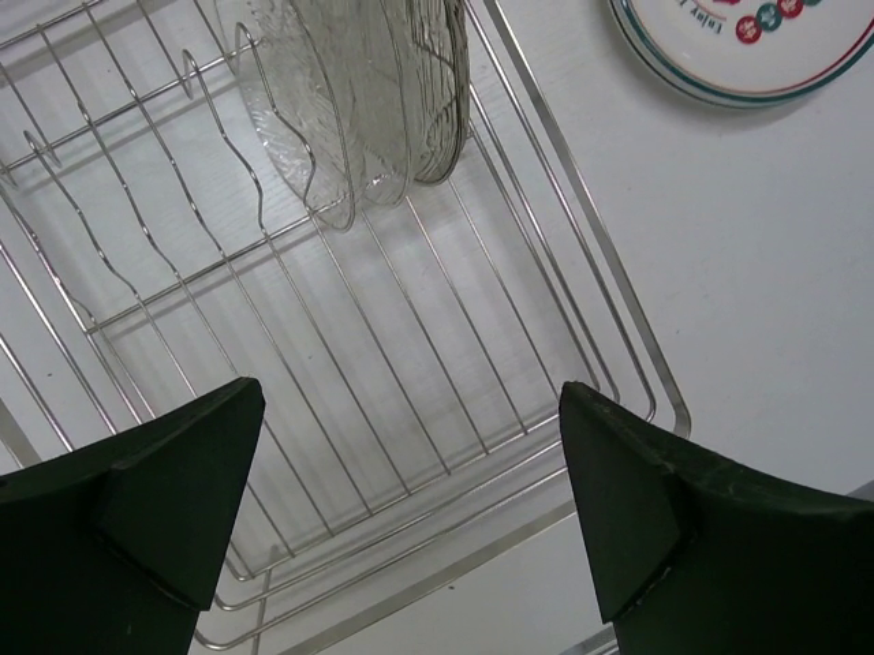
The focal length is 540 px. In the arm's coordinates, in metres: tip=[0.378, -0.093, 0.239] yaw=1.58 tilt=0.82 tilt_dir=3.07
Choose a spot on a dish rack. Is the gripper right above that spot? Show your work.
Dish rack: at (414, 340)
Where the gripper would land: (391, 335)
Offset right in the picture ≈ 0.016 m
Offset up in the picture ≈ -0.003 m
Picture right, in the arm's axes = (cos(yaw), sin(yaw)) = (cos(1.58), sin(1.58)) = (-0.009, 1.000)
Picture up, in the arm's axes = (-sin(yaw), cos(yaw)) = (-1.000, -0.009)
Move = offset right · picture right + offset up · picture up = 0.016 · (-0.009, 1.000) + (-0.003) · (-1.000, -0.009) = (0.003, 0.016) m
Target = tip + move = (0.378, -0.093) + (0.003, 0.016) = (0.381, -0.077) m
Distance to move = √(0.003² + 0.016²) = 0.016 m
Lined up (within 0.02 m)? 0.016 < 0.02, so yes
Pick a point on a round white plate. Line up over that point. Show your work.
Round white plate: at (742, 51)
Where the gripper would land: (391, 335)
Offset right in the picture ≈ 0.232 m
Offset up in the picture ≈ 0.192 m
Picture right, in the arm's axes = (cos(yaw), sin(yaw)) = (cos(1.58), sin(1.58)) = (-0.009, 1.000)
Picture up, in the arm's axes = (-sin(yaw), cos(yaw)) = (-1.000, -0.009)
Move = offset right · picture right + offset up · picture up = 0.232 · (-0.009, 1.000) + 0.192 · (-1.000, -0.009) = (-0.194, 0.230) m
Target = tip + move = (0.378, -0.093) + (-0.194, 0.230) = (0.184, 0.137) m
Distance to move = √((-0.194)² + 0.230²) = 0.301 m
Lined up before the move (within 0.02 m)? 0.301 ≥ 0.02, so no
